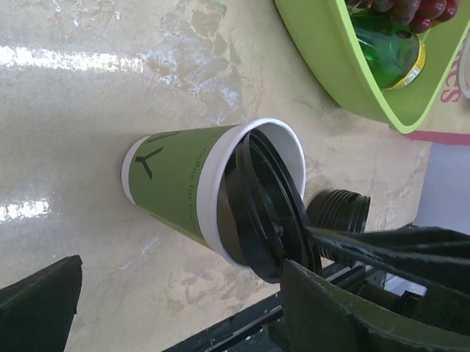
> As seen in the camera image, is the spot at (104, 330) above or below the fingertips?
below
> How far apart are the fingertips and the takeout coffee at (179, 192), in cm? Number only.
5.2
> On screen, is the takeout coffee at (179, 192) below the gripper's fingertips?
no
